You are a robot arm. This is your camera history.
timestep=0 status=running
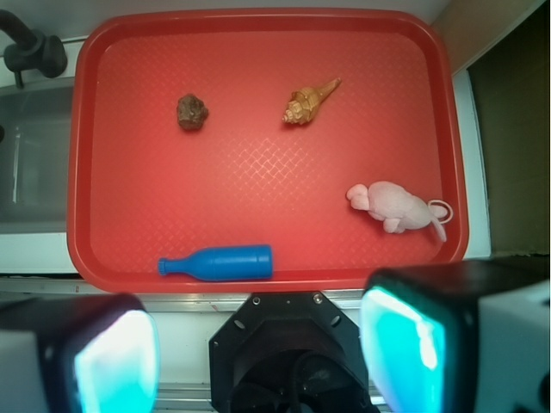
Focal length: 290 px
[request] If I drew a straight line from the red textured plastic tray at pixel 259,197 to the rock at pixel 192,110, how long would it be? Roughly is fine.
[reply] 11 cm
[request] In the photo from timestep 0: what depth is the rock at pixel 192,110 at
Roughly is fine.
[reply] 29 cm
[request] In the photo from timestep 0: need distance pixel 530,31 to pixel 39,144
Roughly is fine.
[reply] 53 cm
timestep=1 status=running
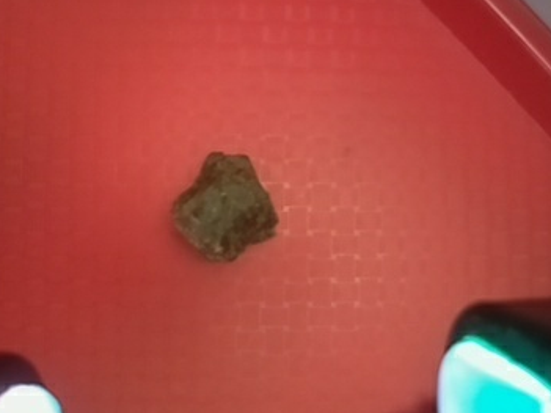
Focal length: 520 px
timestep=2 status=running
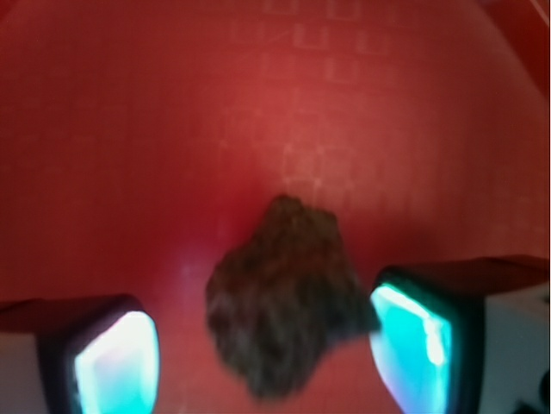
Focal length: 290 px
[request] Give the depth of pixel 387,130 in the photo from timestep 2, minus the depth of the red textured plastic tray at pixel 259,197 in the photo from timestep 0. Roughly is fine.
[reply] -21 cm
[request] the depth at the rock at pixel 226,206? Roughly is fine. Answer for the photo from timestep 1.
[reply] 16 cm
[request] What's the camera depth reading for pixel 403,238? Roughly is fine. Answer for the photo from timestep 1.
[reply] 18 cm
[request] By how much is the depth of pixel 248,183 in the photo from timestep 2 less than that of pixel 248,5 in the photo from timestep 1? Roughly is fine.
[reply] 9 cm
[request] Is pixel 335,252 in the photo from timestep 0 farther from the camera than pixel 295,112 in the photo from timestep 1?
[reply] yes
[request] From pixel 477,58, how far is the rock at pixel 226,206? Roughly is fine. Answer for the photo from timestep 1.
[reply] 11 cm
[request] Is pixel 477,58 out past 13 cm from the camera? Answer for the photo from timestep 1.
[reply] yes
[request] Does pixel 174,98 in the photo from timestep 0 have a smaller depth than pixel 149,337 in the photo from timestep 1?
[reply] no
